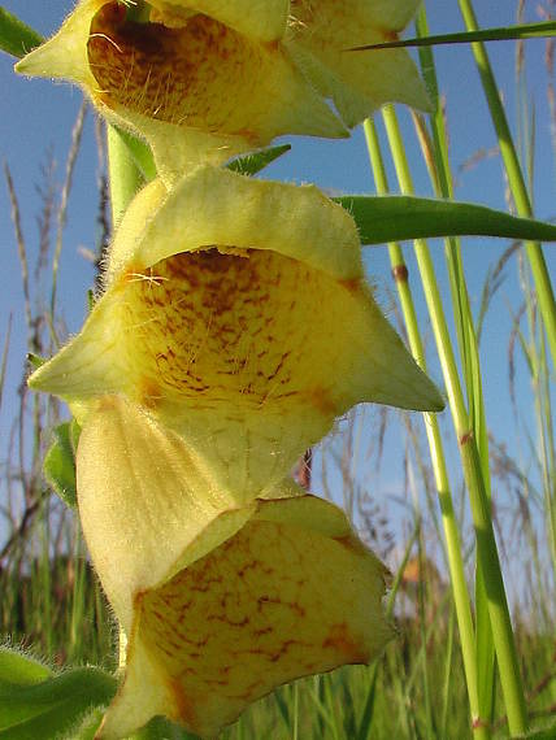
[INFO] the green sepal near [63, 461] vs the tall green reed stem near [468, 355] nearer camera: the green sepal
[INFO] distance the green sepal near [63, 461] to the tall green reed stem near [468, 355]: 0.05 meters
